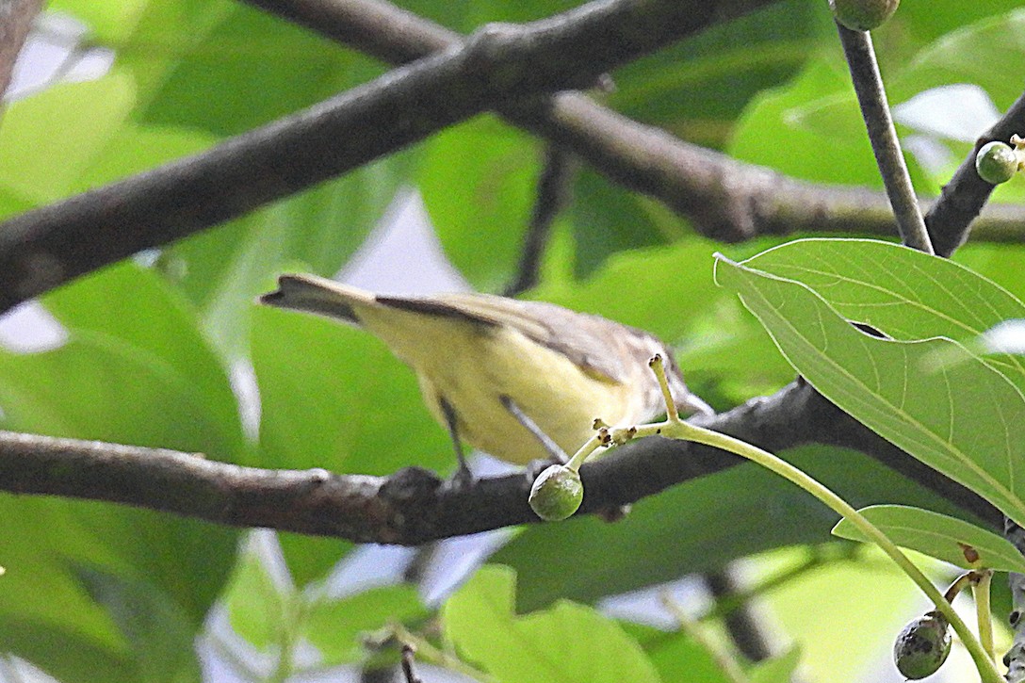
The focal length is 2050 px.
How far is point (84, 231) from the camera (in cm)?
66.9
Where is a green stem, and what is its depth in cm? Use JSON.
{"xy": [848, 513], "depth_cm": 48.4}
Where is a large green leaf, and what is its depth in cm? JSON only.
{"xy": [912, 396], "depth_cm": 47.6}
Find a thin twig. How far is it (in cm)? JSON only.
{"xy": [884, 138], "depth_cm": 50.8}
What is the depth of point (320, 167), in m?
0.67
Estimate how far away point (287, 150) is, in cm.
66.8
